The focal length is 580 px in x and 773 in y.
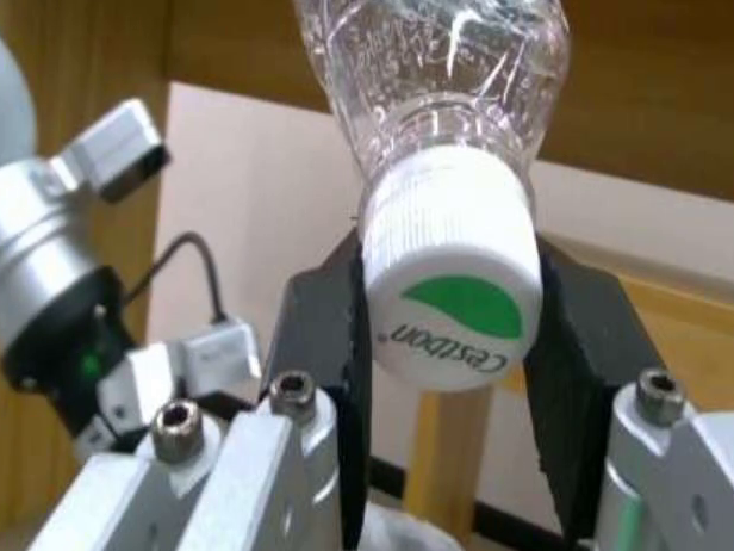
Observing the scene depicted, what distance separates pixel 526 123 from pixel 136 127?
0.241 m

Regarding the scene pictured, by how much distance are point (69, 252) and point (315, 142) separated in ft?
3.073

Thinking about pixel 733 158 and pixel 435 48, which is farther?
pixel 733 158

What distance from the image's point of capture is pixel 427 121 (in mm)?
117

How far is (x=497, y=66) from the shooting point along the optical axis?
0.403 ft

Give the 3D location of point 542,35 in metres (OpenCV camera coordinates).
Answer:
(0.040, -0.041, 0.128)

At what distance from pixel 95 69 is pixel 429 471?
677 millimetres

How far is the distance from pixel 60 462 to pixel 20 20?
542 mm

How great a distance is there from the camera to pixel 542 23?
12.9 centimetres

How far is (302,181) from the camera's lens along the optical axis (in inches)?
48.41

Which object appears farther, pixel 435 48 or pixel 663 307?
pixel 663 307

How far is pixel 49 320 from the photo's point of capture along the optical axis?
0.950 ft

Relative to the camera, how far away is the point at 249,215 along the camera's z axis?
125.8 centimetres

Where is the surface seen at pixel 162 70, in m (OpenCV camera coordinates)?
(-0.339, -0.255, 0.974)

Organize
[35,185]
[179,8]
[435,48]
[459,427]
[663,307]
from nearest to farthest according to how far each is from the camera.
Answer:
[435,48] < [35,185] < [663,307] < [459,427] < [179,8]

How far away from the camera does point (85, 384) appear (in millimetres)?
293

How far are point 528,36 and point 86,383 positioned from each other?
10.02 inches

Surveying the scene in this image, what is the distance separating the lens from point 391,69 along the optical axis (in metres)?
0.122

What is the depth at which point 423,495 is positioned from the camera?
528mm

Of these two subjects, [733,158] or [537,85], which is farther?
[733,158]

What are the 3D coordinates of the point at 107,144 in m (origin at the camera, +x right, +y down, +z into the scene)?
(-0.134, -0.051, 0.304)

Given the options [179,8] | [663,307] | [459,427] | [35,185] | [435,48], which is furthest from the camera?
[179,8]

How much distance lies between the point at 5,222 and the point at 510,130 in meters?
0.266
